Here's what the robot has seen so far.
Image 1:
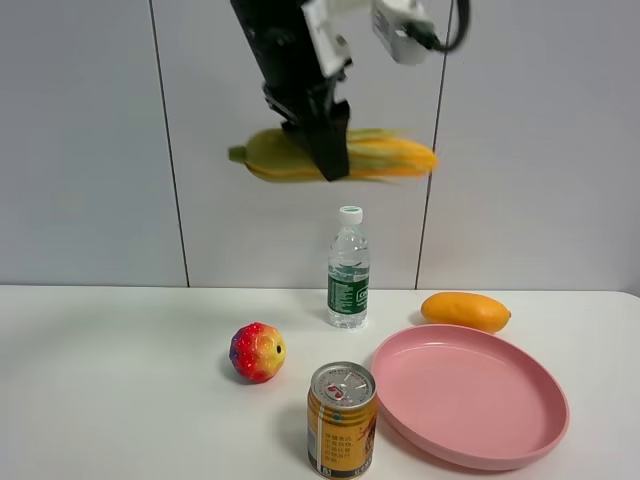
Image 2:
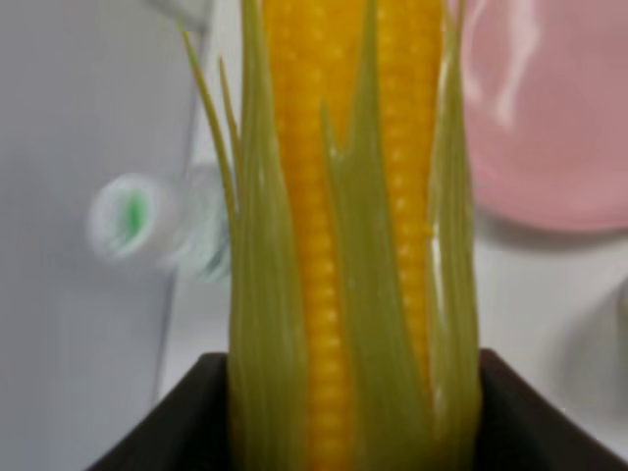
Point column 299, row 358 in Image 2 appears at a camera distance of 9.2 centimeters.
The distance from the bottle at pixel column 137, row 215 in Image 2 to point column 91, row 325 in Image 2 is 16.8 centimeters.
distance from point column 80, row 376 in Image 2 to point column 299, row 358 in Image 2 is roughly 39.1 centimeters
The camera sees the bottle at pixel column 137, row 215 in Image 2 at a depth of 30.9 centimeters.
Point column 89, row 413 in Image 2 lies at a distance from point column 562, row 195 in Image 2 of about 36.6 centimeters.
